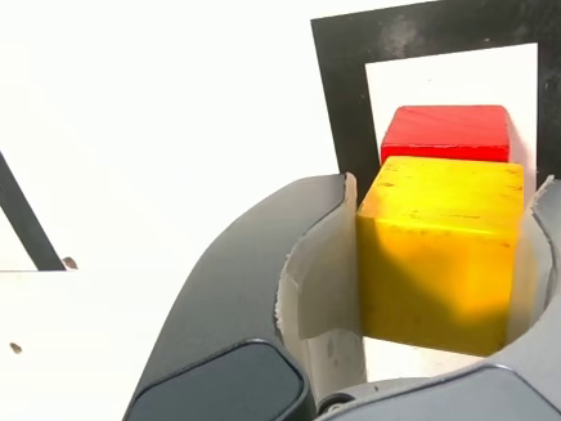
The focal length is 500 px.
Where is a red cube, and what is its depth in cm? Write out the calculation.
Location: (445, 134)
Endpoints: (385, 133), (510, 133)
Apparent size = 510 - 385 = 125 px
Physical size ~ 4.0 cm
Depth = focal length * physical size / apparent size = 500 * 4.0 / 125 = 16.0 cm
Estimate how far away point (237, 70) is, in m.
0.199
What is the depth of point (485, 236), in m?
0.109
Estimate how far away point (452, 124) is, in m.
0.170
